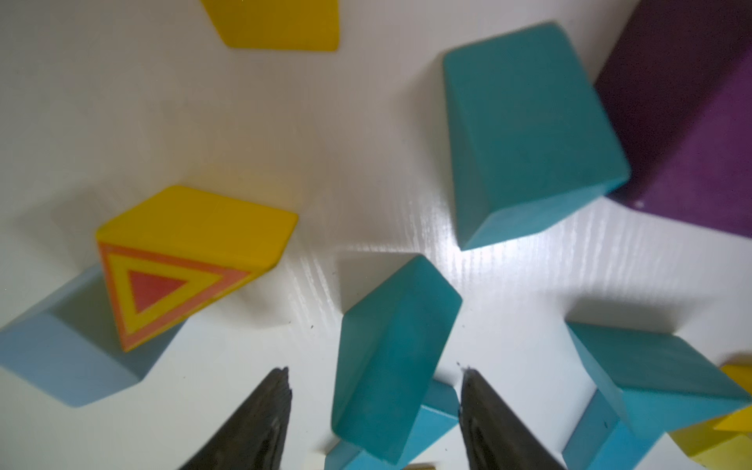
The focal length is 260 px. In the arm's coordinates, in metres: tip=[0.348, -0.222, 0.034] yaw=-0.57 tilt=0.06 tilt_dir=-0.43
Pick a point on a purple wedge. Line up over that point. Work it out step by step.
Purple wedge: at (684, 134)
Going straight down, the gripper lands at: (375, 383)
Offset right in the picture ≈ 0.060 m
Offset up in the picture ≈ 0.081 m
Picture right, in the arm's axes = (cos(yaw), sin(yaw)) = (cos(-0.57), sin(-0.57)) = (0.842, -0.540)
Picture up, in the arm's axes = (-sin(yaw), cos(yaw)) = (0.540, 0.842)
Move = offset right × picture right + offset up × picture up = 0.060 × (0.842, -0.540) + 0.081 × (0.540, 0.842) = (0.094, 0.036) m
New position = tip + move = (0.348, -0.222) + (0.094, 0.036) = (0.442, -0.186) m
Length of the move = √(0.094² + 0.036²) = 0.101 m
Already lined up (within 0.02 m)? 0.101 ≥ 0.02, so no
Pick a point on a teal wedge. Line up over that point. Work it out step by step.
Teal wedge: at (391, 358)
Going straight down, the gripper lands at: (375, 383)
Offset right in the picture ≈ 0.005 m
Offset up in the picture ≈ 0.020 m
Picture right, in the arm's axes = (cos(yaw), sin(yaw)) = (cos(-0.57), sin(-0.57)) = (0.842, -0.540)
Picture up, in the arm's axes = (-sin(yaw), cos(yaw)) = (0.540, 0.842)
Move = offset right × picture right + offset up × picture up = 0.005 × (0.842, -0.540) + 0.020 × (0.540, 0.842) = (0.015, 0.014) m
New position = tip + move = (0.348, -0.222) + (0.015, 0.014) = (0.363, -0.208) m
Length of the move = √(0.015² + 0.014²) = 0.021 m
Already lined up (within 0.02 m)? 0.021 ≥ 0.02, so no
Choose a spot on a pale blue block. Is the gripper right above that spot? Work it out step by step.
Pale blue block: at (69, 354)
Going straight down, the gripper lands at: (375, 383)
Offset right in the picture ≈ -0.081 m
Offset up in the picture ≈ 0.031 m
Picture right, in the arm's axes = (cos(yaw), sin(yaw)) = (cos(-0.57), sin(-0.57)) = (0.842, -0.540)
Picture up, in the arm's axes = (-sin(yaw), cos(yaw)) = (0.540, 0.842)
Move = offset right × picture right + offset up × picture up = -0.081 × (0.842, -0.540) + 0.031 × (0.540, 0.842) = (-0.051, 0.070) m
New position = tip + move = (0.348, -0.222) + (-0.051, 0.070) = (0.297, -0.152) m
Length of the move = √((-0.051)² + 0.070²) = 0.087 m
Lined up (within 0.02 m)? 0.087 ≥ 0.02, so no
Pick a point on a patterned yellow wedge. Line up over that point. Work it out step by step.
Patterned yellow wedge: at (183, 268)
Going straight down, the gripper lands at: (375, 383)
Offset right in the picture ≈ -0.044 m
Offset up in the picture ≈ 0.055 m
Picture right, in the arm's axes = (cos(yaw), sin(yaw)) = (cos(-0.57), sin(-0.57)) = (0.842, -0.540)
Picture up, in the arm's axes = (-sin(yaw), cos(yaw)) = (0.540, 0.842)
Move = offset right × picture right + offset up × picture up = -0.044 × (0.842, -0.540) + 0.055 × (0.540, 0.842) = (-0.007, 0.070) m
New position = tip + move = (0.348, -0.222) + (-0.007, 0.070) = (0.341, -0.152) m
Length of the move = √((-0.007)² + 0.070²) = 0.070 m
Already lined up (within 0.02 m)? 0.070 ≥ 0.02, so no
